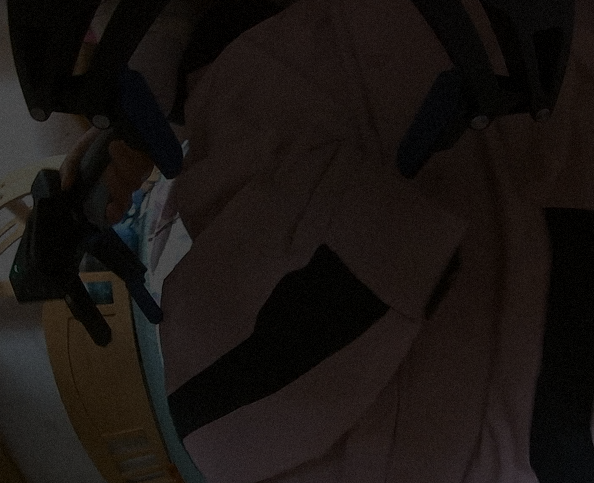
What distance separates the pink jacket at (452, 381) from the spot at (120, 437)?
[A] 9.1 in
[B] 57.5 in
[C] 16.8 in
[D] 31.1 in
B

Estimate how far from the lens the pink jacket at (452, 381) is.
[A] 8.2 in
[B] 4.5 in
B

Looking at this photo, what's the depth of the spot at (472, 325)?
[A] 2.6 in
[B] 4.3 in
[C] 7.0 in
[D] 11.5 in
B

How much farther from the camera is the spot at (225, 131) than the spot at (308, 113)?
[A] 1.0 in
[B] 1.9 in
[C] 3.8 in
B

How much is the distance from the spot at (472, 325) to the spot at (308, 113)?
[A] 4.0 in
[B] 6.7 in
B

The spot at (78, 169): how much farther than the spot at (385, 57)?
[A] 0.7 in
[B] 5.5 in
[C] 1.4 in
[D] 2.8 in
C

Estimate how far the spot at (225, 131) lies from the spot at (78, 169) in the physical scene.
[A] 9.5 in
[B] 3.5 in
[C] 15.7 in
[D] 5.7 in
D

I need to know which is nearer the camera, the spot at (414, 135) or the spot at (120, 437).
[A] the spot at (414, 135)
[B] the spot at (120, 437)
A

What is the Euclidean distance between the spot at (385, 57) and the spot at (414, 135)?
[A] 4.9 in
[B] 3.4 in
B

